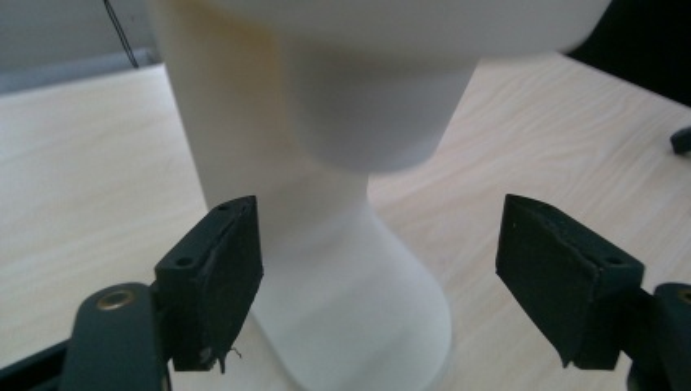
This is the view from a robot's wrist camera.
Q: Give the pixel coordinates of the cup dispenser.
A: column 359, row 300
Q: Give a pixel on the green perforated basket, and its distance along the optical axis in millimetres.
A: not visible
